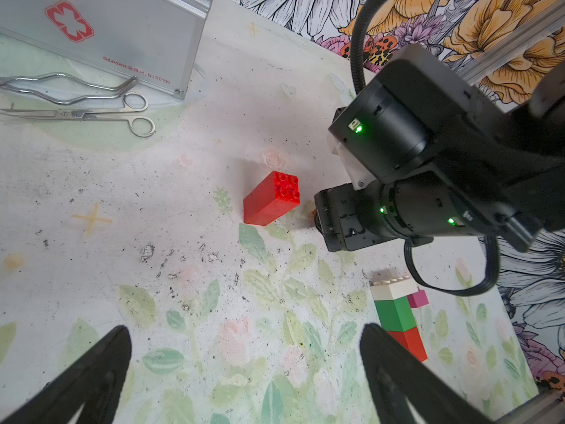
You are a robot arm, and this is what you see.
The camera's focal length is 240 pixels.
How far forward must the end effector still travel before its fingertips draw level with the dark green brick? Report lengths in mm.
165
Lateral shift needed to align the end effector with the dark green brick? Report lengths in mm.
203 right
